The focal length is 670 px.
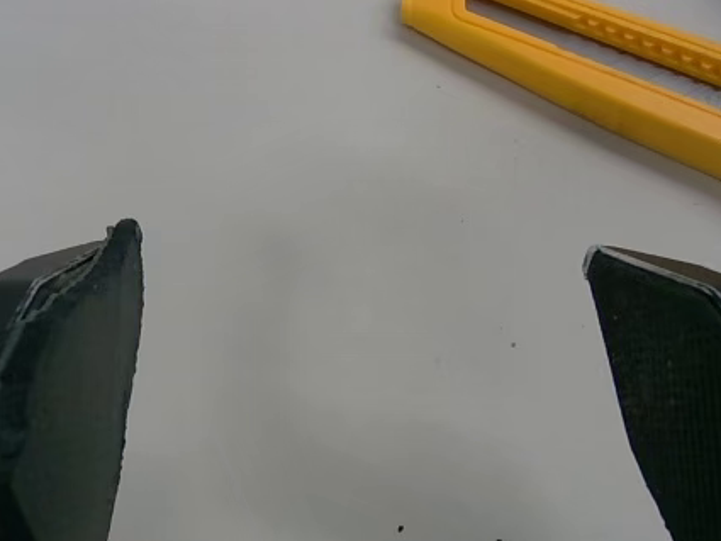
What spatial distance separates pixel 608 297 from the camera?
96mm

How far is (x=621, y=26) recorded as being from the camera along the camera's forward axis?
0.196m

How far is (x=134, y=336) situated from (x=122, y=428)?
0.047ft

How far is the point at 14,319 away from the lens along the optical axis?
0.206ft

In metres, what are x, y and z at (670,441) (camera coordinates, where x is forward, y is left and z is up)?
(0.078, -0.036, -0.020)

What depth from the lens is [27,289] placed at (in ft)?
0.220

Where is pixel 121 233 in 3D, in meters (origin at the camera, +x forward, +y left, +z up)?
(0.092, 0.034, 0.005)

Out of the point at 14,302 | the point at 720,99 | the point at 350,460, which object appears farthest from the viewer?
the point at 720,99

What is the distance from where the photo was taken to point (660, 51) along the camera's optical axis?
193 mm

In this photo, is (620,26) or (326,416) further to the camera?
(620,26)

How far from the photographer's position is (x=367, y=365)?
5.77 inches

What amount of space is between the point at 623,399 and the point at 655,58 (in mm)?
137

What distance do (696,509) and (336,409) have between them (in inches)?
3.12

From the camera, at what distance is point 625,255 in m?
0.092

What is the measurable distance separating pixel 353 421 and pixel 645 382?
0.068 metres

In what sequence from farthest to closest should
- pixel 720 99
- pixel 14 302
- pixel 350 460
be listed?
pixel 720 99 > pixel 350 460 > pixel 14 302

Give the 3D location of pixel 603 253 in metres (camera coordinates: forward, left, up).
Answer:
(0.097, -0.035, 0.002)

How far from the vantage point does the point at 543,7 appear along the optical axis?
205 millimetres

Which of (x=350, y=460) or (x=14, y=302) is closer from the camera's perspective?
(x=14, y=302)

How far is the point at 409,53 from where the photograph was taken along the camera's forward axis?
0.207 meters

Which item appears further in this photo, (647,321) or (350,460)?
(350,460)

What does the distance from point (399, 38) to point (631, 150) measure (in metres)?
0.079

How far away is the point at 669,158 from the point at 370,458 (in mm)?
110
